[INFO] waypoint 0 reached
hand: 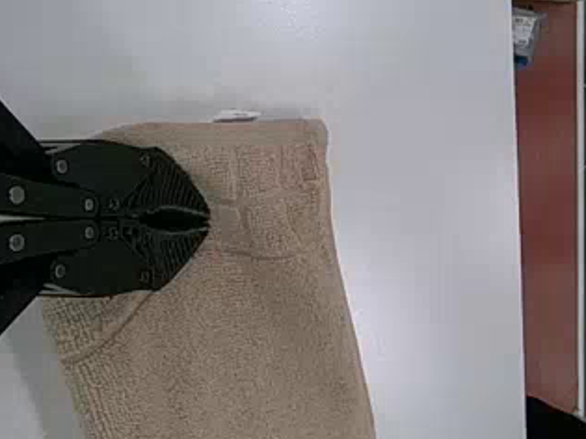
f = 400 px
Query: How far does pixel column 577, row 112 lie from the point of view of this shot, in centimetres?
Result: 210 cm.
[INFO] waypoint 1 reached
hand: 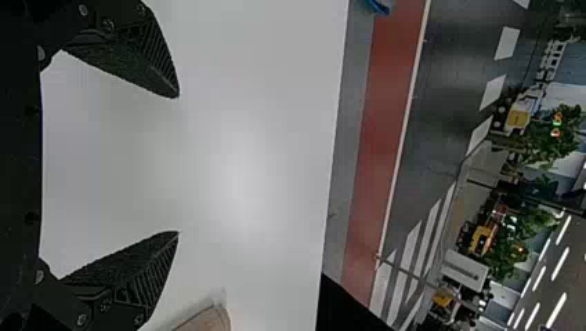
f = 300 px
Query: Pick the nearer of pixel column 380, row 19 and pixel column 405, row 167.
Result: Pixel column 380, row 19.
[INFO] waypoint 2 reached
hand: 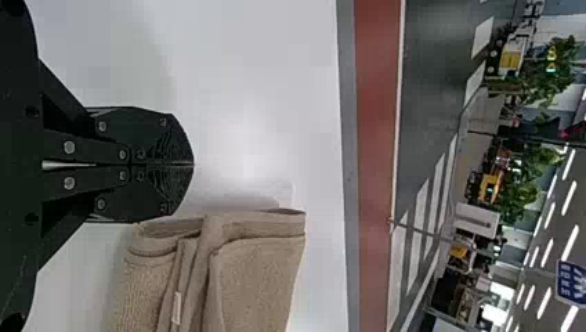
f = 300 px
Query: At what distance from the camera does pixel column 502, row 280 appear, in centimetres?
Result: 774 cm.
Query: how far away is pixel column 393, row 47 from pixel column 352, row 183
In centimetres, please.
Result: 122 cm.
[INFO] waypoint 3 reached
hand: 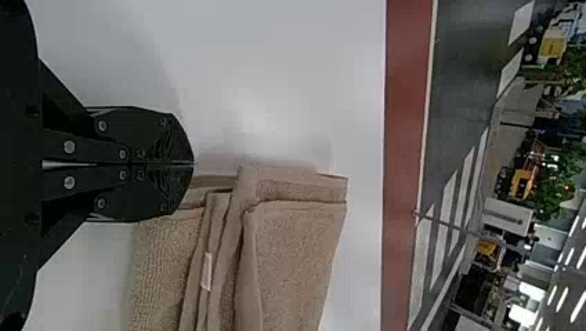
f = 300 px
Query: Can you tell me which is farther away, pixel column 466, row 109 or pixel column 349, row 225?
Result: Pixel column 466, row 109.
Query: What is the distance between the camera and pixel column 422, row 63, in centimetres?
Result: 257 cm.
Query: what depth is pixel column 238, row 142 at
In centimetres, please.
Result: 25 cm.
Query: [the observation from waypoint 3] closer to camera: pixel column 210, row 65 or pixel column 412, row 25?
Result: Pixel column 210, row 65.
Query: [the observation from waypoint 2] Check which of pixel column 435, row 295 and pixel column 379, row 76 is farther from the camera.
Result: Pixel column 435, row 295.
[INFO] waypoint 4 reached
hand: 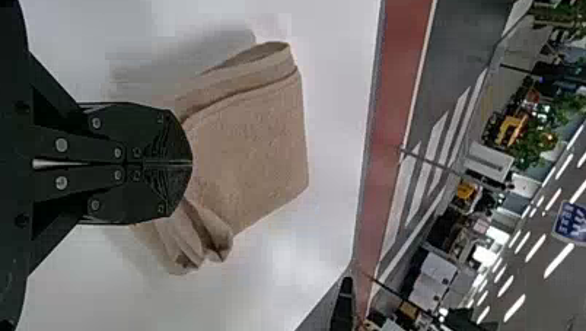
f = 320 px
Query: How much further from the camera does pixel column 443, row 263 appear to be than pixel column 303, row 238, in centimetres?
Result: 723 cm.
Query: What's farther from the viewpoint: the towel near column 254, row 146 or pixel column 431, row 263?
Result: Pixel column 431, row 263.
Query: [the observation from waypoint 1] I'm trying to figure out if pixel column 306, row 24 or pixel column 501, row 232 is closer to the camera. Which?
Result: Pixel column 306, row 24.
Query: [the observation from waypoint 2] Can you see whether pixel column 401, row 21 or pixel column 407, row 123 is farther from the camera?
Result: Pixel column 407, row 123.
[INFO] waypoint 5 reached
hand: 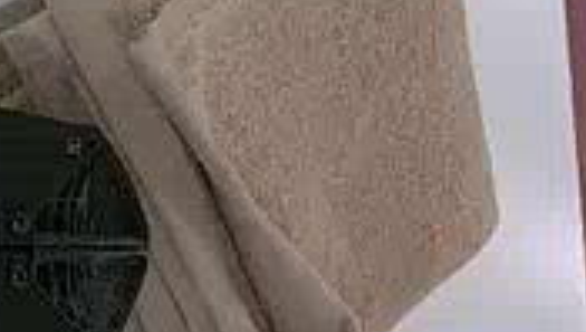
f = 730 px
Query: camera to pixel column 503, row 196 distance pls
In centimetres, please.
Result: 49 cm.
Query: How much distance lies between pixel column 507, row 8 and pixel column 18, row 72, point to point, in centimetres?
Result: 32 cm.
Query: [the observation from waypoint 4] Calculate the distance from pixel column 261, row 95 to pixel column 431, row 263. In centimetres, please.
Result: 875 cm.
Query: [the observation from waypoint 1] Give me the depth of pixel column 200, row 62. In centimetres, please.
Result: 27 cm.
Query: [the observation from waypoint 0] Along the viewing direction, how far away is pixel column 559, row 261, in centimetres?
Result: 214 cm.
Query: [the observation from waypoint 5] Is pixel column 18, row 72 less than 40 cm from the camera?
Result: Yes.
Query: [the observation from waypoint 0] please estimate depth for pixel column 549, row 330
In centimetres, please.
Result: 217 cm.
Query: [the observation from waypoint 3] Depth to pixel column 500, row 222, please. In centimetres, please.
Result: 633 cm.
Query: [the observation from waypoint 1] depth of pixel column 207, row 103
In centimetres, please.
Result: 29 cm.
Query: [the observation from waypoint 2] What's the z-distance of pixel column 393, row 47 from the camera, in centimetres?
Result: 256 cm.
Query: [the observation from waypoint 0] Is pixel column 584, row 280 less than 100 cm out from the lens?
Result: No.
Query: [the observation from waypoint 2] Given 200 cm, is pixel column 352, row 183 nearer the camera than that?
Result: No.
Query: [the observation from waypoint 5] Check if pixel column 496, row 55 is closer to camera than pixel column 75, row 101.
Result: No.
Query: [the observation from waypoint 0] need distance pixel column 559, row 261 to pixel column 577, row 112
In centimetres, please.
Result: 83 cm.
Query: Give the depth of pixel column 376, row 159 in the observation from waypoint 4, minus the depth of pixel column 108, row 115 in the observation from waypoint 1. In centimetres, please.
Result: 298 cm.
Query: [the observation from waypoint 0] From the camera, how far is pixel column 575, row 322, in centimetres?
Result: 236 cm.
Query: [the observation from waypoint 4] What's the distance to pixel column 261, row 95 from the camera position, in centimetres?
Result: 29 cm.
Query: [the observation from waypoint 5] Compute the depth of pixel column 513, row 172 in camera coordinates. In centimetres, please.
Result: 49 cm.
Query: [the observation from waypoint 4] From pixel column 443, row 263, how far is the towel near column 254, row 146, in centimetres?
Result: 877 cm.
